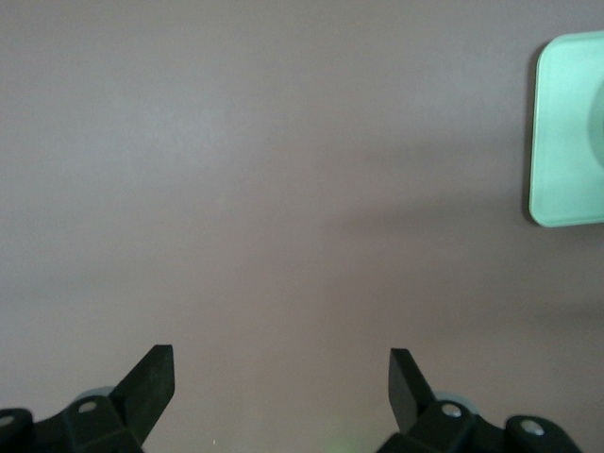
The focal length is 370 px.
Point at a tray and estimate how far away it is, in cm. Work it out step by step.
Pixel: (566, 142)
Opposite edges: (563, 35), (563, 226)
Size in pixels = 226 - 35 = 191 px
Physical size: about 27.0 cm
Depth = focal length * physical size / size in pixels = 370 * 27.0 / 191 = 52.3 cm
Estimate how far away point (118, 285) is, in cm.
56.6
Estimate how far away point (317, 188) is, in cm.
53.8
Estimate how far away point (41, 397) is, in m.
0.607
